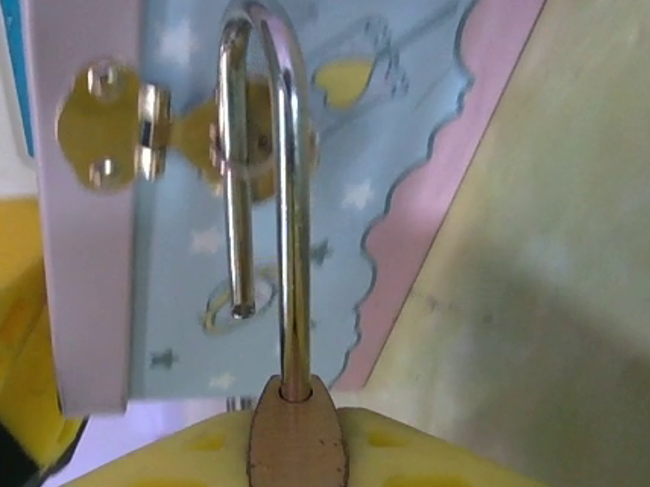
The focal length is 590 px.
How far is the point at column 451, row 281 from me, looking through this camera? 11.9 centimeters
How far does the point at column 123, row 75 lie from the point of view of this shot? 8.2 centimeters
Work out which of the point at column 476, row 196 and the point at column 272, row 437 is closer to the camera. the point at column 272, row 437
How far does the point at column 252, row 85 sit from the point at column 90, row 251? 4.4 centimeters
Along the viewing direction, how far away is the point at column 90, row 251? 10.3 centimeters
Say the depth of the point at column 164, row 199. 9.8 centimeters
